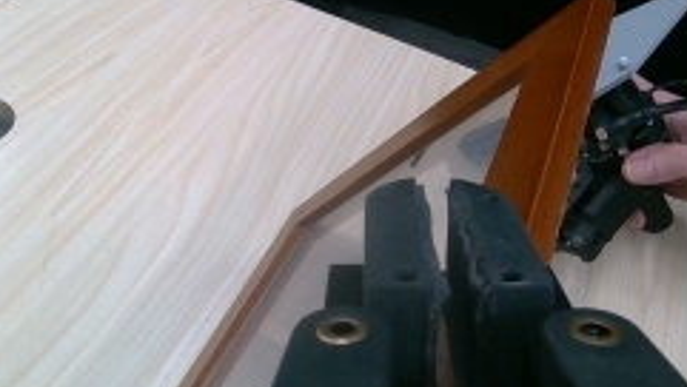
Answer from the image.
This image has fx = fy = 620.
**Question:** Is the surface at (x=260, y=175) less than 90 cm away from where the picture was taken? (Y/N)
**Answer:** Y

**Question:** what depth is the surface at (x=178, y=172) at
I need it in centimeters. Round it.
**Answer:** 41 cm from the camera.

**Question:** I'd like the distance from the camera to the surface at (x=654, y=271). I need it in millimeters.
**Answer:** Roughly 412 mm from the viewpoint.

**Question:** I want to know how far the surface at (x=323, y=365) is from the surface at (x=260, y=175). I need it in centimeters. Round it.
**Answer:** roughly 36 cm

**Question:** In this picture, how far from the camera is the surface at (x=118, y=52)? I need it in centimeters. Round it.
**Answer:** The surface at (x=118, y=52) sits about 47 cm away.

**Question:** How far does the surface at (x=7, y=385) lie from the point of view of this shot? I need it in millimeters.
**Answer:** It's roughly 307 mm from the lens.

